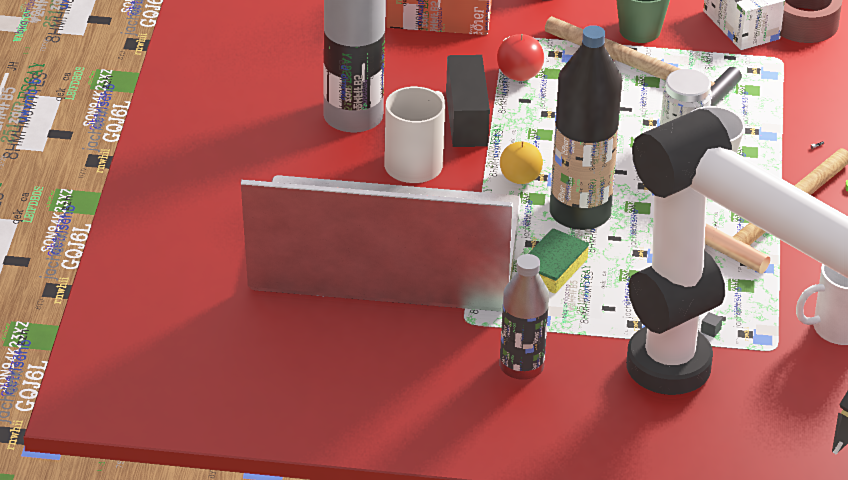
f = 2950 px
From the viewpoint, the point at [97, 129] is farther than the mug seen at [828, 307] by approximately 1.9 meters.
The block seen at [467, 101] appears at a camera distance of 4.3 meters.
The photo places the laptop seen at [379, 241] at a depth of 3.9 meters.
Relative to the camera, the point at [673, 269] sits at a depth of 3.8 meters.
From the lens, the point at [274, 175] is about 4.2 meters away.
